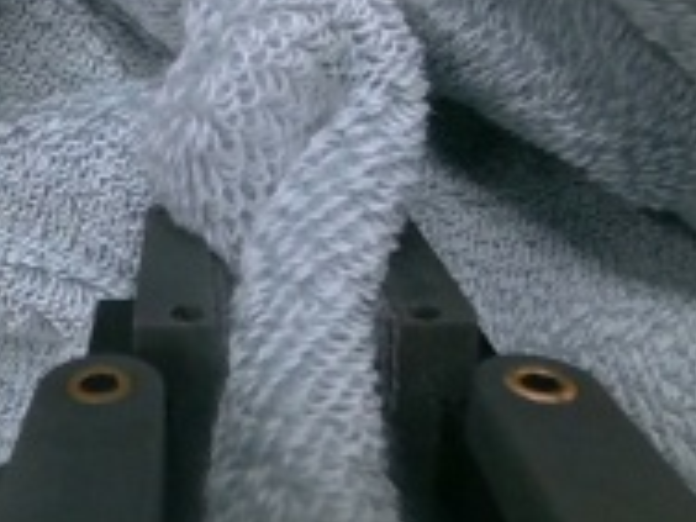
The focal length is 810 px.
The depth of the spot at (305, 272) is 4 in.
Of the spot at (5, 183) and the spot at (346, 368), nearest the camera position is the spot at (346, 368).
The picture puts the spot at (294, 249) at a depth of 4 in.
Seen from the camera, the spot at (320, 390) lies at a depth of 4 in.
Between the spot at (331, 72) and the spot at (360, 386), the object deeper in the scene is the spot at (331, 72).
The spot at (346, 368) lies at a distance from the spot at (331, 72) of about 2 in.
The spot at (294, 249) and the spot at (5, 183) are 3 in apart.
